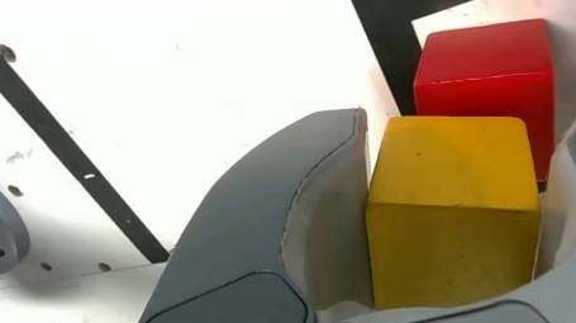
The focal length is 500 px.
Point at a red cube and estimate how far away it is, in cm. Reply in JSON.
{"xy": [493, 70], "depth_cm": 14.5}
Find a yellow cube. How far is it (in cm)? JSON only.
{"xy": [453, 198], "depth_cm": 11.2}
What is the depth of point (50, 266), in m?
0.334
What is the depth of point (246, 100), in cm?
21.6
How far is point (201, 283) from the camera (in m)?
0.075
